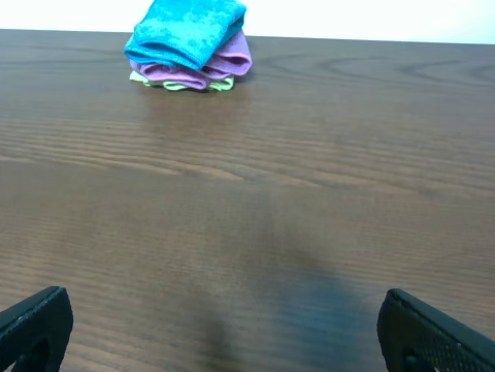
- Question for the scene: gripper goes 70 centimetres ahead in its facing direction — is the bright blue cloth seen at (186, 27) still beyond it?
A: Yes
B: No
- B: No
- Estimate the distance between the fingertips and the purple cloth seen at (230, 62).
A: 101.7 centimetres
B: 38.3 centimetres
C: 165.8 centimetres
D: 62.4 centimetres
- B: 38.3 centimetres
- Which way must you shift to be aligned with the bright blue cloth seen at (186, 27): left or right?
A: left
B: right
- A: left
